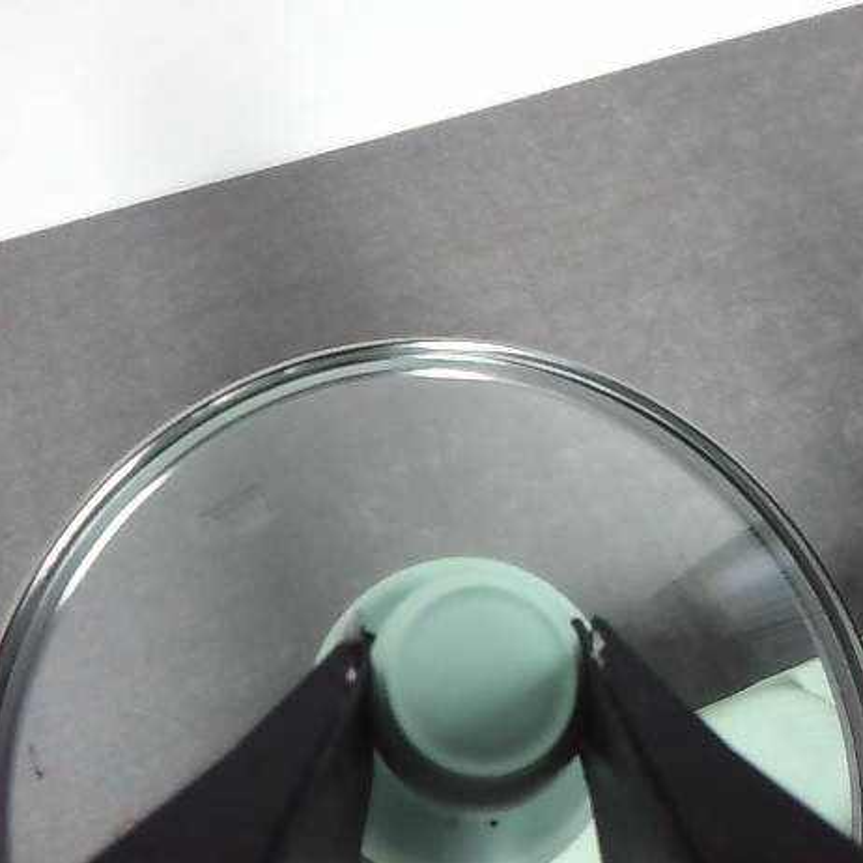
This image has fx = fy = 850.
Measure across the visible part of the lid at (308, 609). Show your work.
Physical size ≈ 15.0 cm
Endpoints: (12, 619), (833, 594)
Apparent size = √((833 - 12)² + (619 - 594)²) = 821 px
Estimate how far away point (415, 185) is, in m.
0.51
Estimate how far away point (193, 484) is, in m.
0.17
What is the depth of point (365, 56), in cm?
46.5
